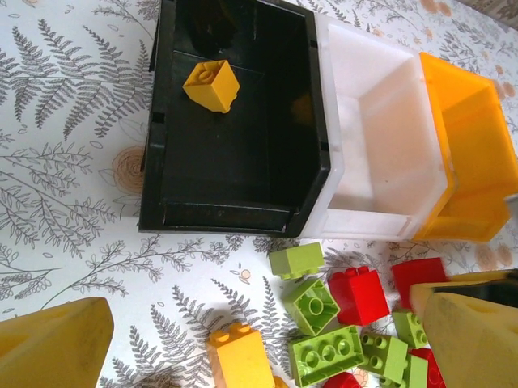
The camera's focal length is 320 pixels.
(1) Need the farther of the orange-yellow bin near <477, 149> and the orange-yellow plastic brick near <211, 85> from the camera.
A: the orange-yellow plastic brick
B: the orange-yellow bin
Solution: B
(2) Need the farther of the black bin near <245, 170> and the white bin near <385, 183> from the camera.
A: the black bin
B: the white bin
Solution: B
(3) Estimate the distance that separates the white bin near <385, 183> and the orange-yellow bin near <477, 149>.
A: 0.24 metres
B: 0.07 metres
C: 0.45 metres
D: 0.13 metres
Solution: D
